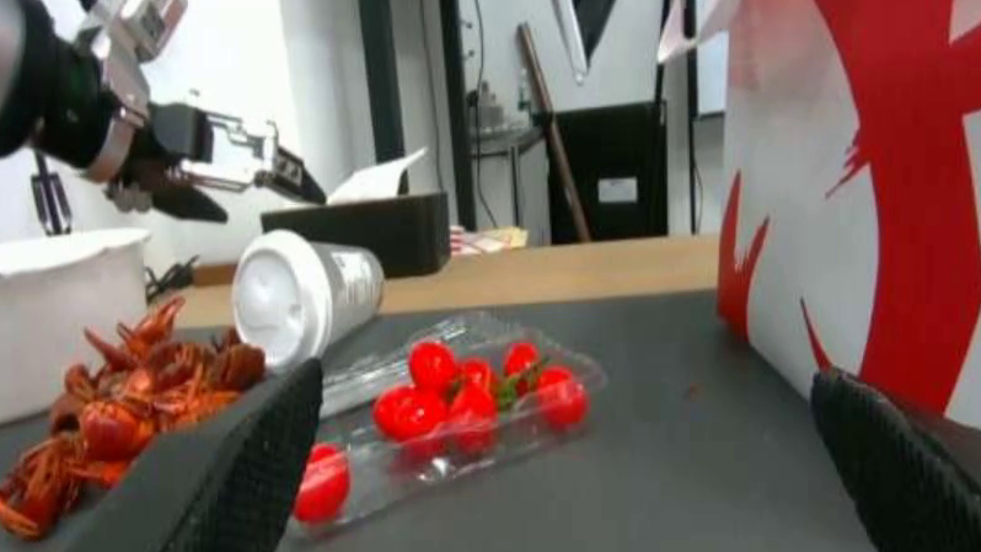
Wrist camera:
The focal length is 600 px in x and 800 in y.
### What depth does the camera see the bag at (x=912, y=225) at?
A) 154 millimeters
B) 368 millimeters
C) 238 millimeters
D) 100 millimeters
C

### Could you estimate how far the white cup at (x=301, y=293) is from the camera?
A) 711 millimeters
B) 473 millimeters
B

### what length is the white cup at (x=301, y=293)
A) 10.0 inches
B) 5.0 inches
B

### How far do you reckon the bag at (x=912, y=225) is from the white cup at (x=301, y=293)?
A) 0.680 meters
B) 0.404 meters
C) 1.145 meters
B

